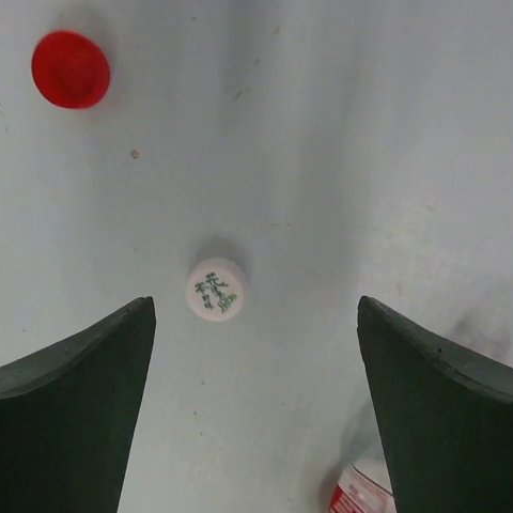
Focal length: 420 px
Operator: Where would you grab the red cap at pixel <72, 72>, its right or left side, to pull it out toward the nearest side edge of the image?
Robot: left
Operator: From the viewpoint of someone looking back toward the camera, is the red cap at pixel <72, 72> right of the white cap at pixel <216, 285>?
Robot: yes
Operator: Using screen coordinates where y increases downward, is the dy needed to move a cursor from the white cap at pixel <216, 285> to the red cap at pixel <72, 72> positive or negative?
Robot: negative
